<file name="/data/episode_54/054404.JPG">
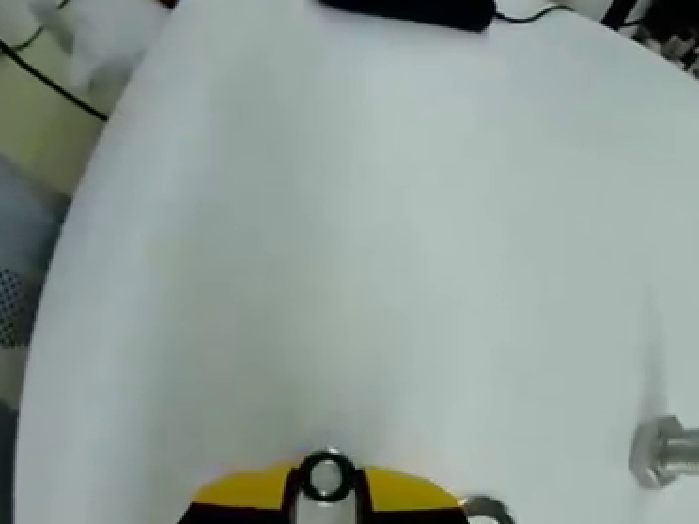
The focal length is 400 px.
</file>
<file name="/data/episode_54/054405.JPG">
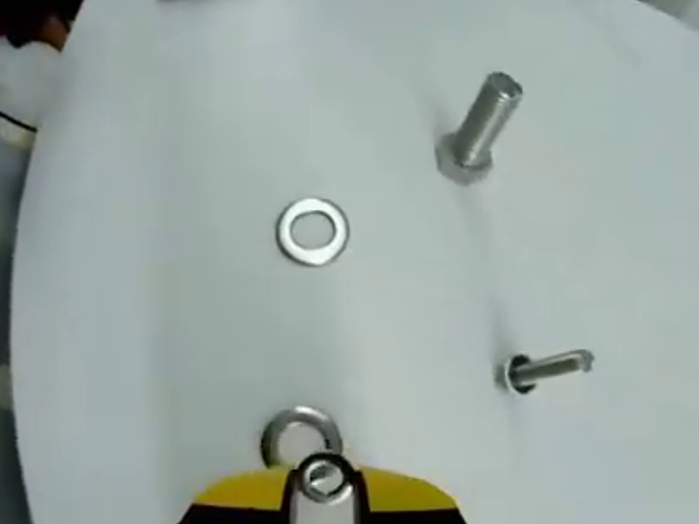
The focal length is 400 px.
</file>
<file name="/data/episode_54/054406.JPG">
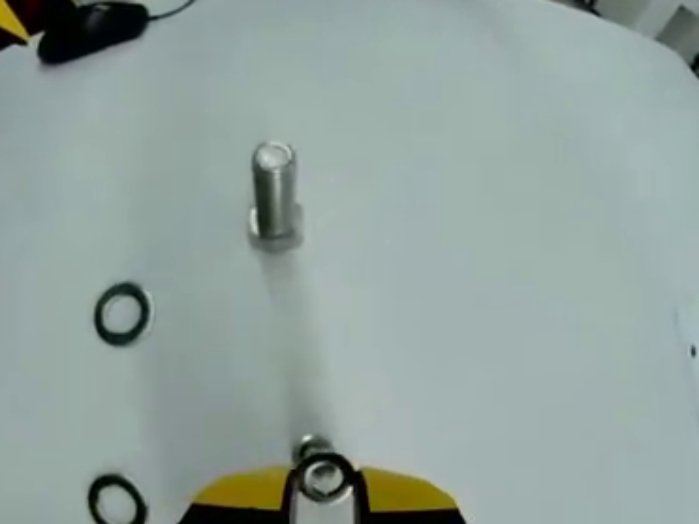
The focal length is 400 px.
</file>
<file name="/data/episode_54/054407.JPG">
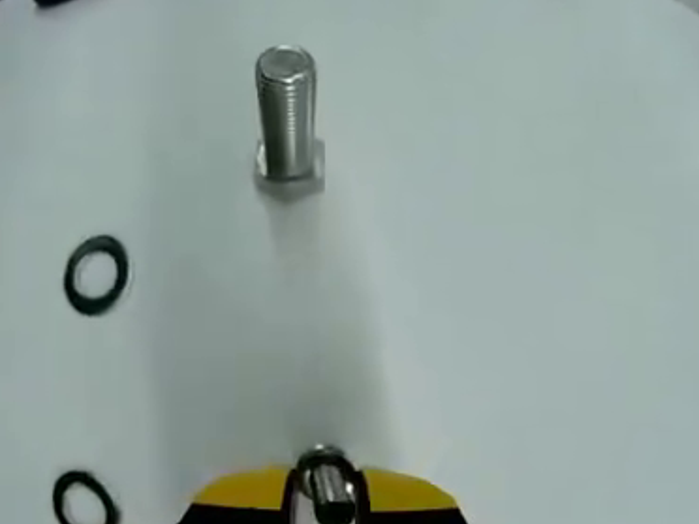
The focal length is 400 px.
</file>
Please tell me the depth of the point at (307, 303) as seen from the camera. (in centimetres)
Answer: 15.4 cm
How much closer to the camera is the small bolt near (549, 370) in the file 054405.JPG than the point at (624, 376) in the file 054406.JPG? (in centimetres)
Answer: 8.0 cm
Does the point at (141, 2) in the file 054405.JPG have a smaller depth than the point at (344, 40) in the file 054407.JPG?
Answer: no
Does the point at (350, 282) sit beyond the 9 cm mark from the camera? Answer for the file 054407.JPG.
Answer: yes
